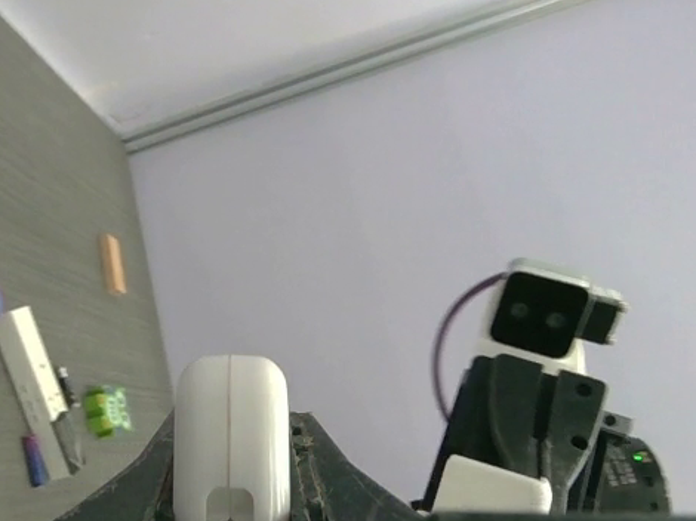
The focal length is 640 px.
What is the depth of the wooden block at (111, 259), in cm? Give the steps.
Physical span: about 7.9 cm
Edge pixels: (108, 233), (117, 294)
Span in the image = sqrt((117 - 108)^2 + (294 - 233)^2) = 62 px
Depth = focal length * physical span / span in the image = 640 * 7.9 / 62 = 81.5 cm
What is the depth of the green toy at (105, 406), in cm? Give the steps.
Physical span: about 5.1 cm
Edge pixels: (101, 386), (111, 434)
Span in the image = sqrt((111 - 101)^2 + (434 - 386)^2) = 49 px
Depth = focal length * physical span / span in the image = 640 * 5.1 / 49 = 66.6 cm
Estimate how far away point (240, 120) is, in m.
1.020
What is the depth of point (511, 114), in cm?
91.8
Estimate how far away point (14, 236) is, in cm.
61.4
